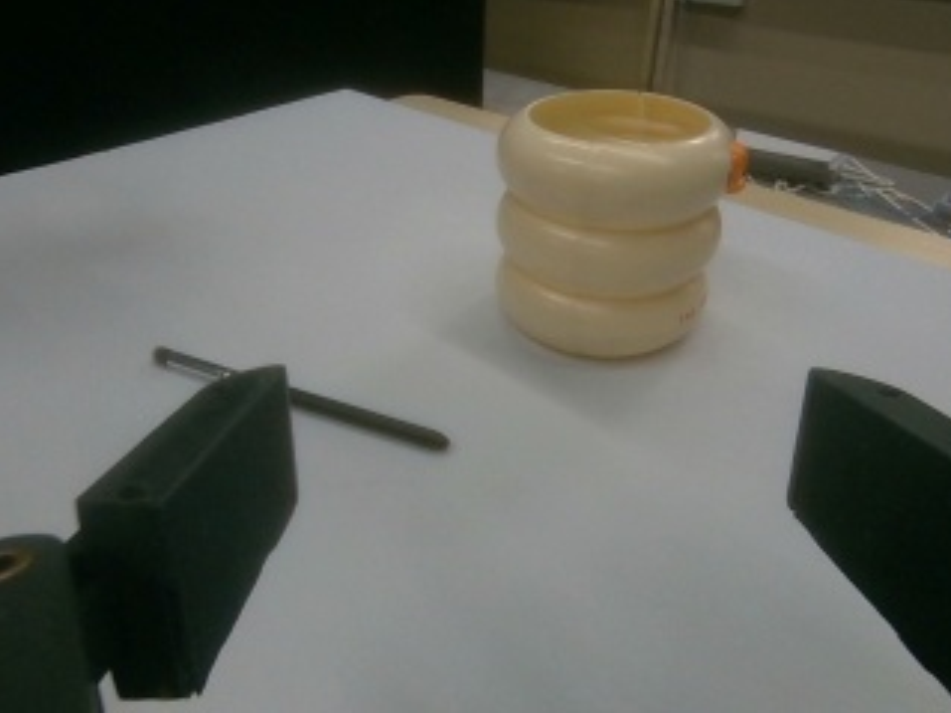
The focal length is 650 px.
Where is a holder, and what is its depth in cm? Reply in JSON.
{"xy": [612, 222], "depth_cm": 25.2}
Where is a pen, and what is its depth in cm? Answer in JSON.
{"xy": [329, 404], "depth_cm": 26.8}
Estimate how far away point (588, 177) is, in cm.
24.4
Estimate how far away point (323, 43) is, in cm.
102.9
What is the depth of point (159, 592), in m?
0.065
